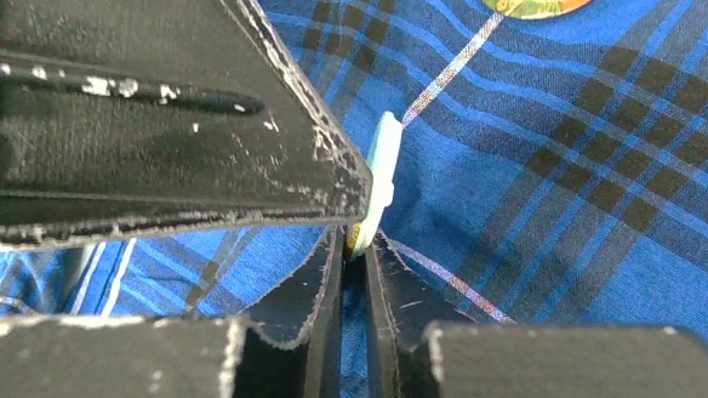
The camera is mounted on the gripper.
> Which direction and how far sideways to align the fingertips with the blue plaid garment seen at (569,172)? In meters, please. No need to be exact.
0.06m right
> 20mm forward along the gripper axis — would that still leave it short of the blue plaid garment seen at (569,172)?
no
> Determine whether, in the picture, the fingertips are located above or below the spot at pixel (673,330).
above
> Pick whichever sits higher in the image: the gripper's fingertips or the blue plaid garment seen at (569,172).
the blue plaid garment seen at (569,172)
